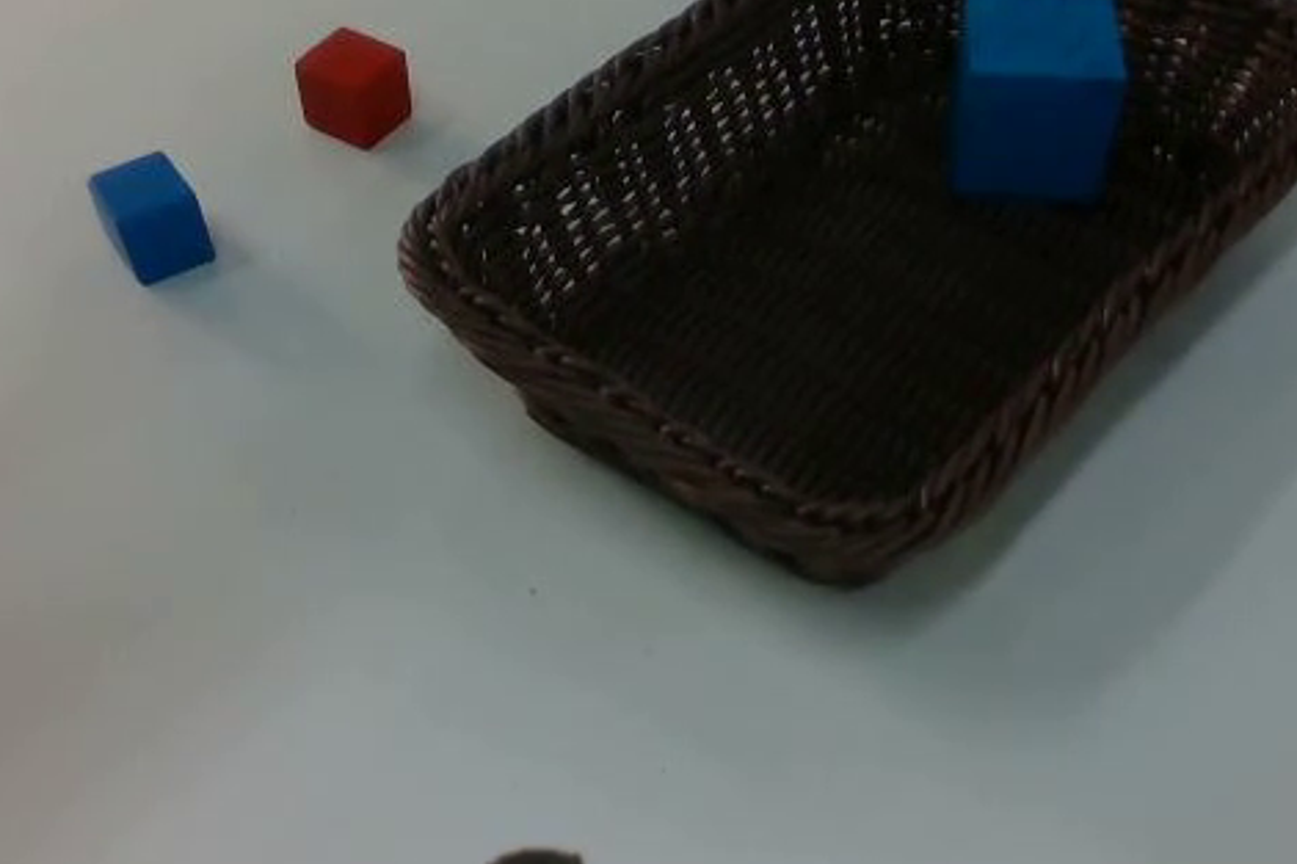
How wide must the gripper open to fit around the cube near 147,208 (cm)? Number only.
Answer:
3.0
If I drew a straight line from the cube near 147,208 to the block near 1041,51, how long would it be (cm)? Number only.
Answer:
29.8
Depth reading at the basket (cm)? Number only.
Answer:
57.0
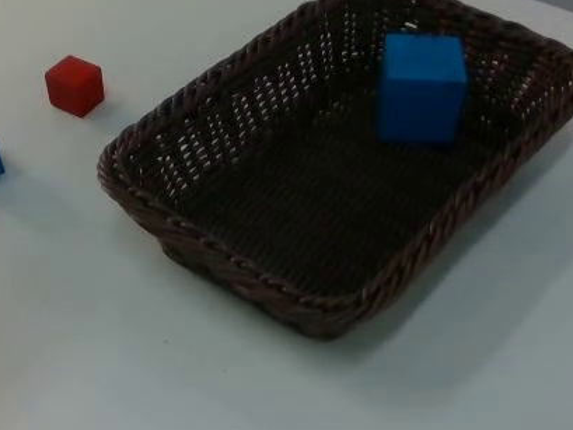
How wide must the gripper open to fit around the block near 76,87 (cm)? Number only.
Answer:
4.2
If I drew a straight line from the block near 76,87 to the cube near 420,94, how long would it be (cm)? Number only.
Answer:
24.0
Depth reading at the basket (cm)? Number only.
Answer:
56.7
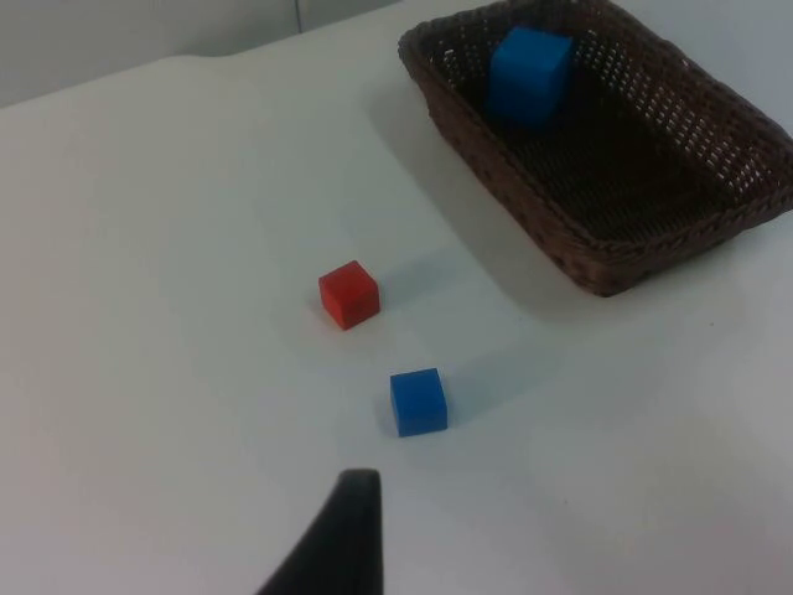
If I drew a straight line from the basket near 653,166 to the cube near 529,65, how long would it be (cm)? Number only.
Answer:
12.3
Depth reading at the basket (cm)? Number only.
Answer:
58.7
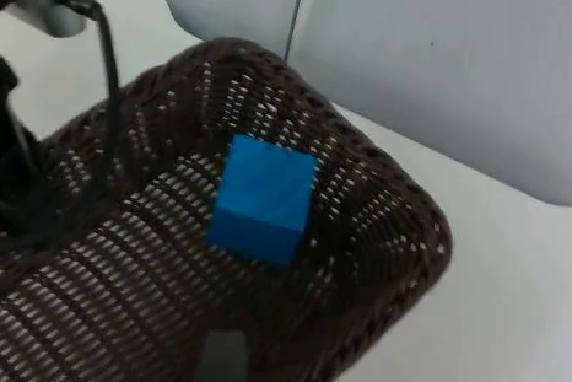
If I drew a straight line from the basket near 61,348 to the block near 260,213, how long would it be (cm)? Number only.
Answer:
16.2
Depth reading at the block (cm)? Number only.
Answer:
49.6
